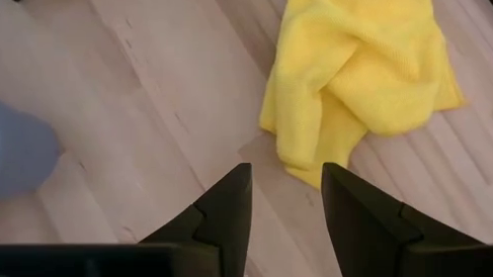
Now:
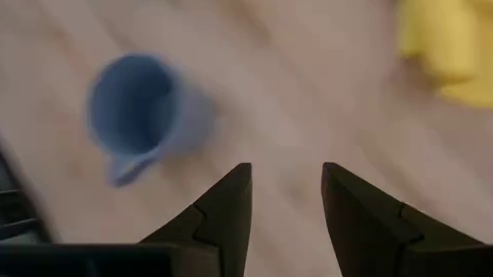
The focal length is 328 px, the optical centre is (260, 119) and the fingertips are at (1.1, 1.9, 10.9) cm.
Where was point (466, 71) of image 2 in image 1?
[303, 162]
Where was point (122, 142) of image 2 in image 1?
out of view
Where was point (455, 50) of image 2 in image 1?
[299, 140]
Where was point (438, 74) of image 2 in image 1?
[283, 158]
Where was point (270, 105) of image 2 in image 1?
[124, 153]
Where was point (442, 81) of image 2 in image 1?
[287, 164]
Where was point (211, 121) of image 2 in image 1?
[52, 159]
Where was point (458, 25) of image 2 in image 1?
[306, 117]
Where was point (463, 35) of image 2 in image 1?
[307, 129]
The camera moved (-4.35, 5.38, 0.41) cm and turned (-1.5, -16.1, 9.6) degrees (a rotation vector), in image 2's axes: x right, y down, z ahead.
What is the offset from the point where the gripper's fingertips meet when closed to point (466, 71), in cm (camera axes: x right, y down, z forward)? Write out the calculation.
Same point in image 1: (303, 162)
Lens distortion: small
With the camera's turn undone = (303, 162) rotated by (1.5, 16.1, -9.6) degrees = (409, 140)
Shift in y = 140 - 71 = 69 px
Pixels from centre = 140 - 119 = 21 px
Depth = (focal length · move down - pixels from centre · move ahead) / shift = (328 · 5.38 - 21 · 0.41) / 69 = (1764.64 - 8.61) / 69 = 1756.03 / 69 = 25.4 cm
Right of the camera ≈ 16.1 cm
Down from the camera ≈ -3.8 cm
From the fingertips = (right, down, depth) - fingertips = (16.1, -3.8, 25.4) - (1.1, 1.9, 10.9) = (15.0, -5.7, 14.5) cm
Would closing now pinch that exact spot? no
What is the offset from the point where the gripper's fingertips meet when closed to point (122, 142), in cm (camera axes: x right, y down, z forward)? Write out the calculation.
Same point in image 1: out of view, so can't triangulate
Depth by eye ≈ 28.4 cm
Right of the camera = (x - centre x) · depth / focal length = (122 - 260) · 28.4 / 328 = -11.9 cm
Down from the camera = (y - centre y) · depth / focal length = (142 - 119) · 28.4 / 328 = 2.0 cm
From the fingertips = (right, down, depth) - fingertips = (-11.9, 2.0, 28.4) - (1.1, 1.9, 10.9) = (-13.0, 0.1, 17.5) cm
Would closing now pinch that exact spot? no
